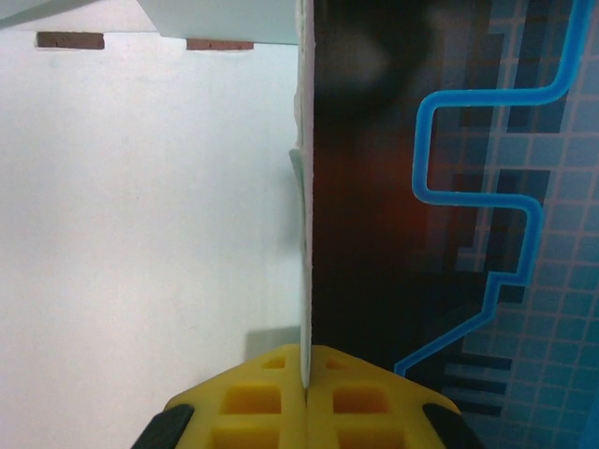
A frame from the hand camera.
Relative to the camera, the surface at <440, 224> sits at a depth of 462 millimetres.
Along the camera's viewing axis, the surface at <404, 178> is 452 millimetres out.
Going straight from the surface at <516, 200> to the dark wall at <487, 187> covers 37 millimetres.
